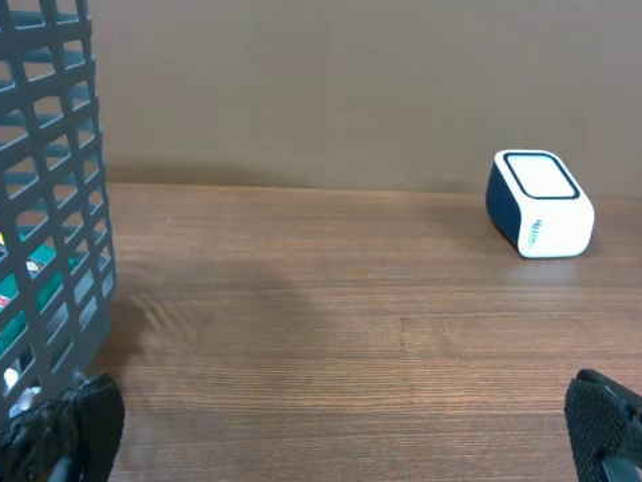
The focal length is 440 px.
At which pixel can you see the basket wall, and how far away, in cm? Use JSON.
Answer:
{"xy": [12, 201], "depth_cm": 20.9}

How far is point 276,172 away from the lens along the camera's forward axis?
2.057 ft

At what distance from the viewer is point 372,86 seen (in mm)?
561

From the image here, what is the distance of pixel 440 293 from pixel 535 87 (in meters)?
0.33

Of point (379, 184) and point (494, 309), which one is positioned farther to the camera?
point (379, 184)

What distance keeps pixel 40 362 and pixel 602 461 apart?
274mm

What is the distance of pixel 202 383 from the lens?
32.0 cm

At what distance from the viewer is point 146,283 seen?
1.396 ft

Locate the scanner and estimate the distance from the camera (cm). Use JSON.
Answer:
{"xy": [539, 204], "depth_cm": 45.7}

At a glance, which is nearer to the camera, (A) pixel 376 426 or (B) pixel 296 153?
(A) pixel 376 426

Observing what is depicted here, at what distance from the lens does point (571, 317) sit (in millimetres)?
388

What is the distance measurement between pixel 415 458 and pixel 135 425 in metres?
0.18

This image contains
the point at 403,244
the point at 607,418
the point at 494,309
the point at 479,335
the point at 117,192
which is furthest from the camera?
the point at 117,192

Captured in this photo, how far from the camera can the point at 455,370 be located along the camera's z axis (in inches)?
13.11

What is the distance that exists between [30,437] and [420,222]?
1.668 feet

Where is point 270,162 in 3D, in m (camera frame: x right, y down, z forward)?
(-0.070, -0.110, 0.620)

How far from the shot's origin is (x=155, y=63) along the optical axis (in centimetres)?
55.4

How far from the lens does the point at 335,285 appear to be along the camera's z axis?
1.405 ft

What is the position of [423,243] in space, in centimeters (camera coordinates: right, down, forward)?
(12.0, 0.2, 50.2)
